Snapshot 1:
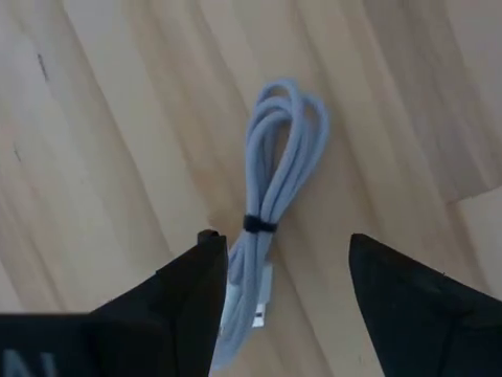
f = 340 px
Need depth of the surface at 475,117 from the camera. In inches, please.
4.8

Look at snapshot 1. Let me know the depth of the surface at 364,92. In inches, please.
5.2

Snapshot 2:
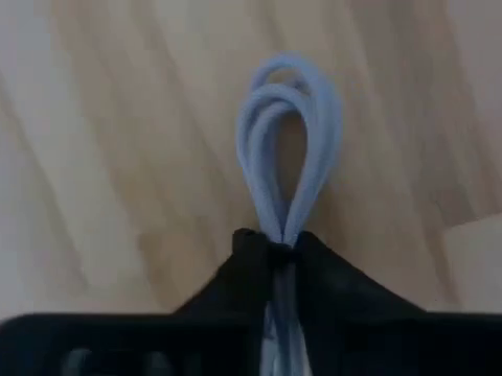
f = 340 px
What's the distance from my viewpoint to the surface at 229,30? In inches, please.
4.2

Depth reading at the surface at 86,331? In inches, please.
1.3

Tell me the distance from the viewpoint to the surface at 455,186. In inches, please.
4.1

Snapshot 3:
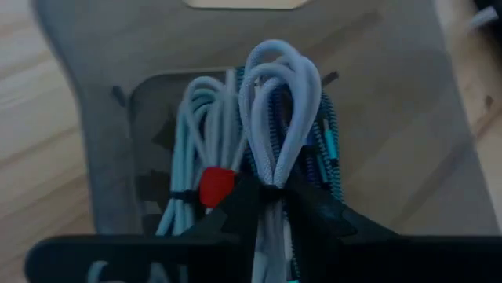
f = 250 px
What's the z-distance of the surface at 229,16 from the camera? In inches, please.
6.7

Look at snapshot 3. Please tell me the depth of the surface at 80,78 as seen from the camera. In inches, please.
5.4

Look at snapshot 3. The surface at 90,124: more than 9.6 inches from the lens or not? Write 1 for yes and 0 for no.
0

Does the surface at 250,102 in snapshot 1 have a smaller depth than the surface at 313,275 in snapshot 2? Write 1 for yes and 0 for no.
0

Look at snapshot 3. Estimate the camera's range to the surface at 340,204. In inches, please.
3.0

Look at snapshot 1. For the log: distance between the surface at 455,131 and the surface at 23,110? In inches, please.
7.7

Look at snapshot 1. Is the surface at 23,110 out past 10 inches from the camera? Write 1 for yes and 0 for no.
0

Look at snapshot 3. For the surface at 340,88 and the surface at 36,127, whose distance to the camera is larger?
surface at 340,88

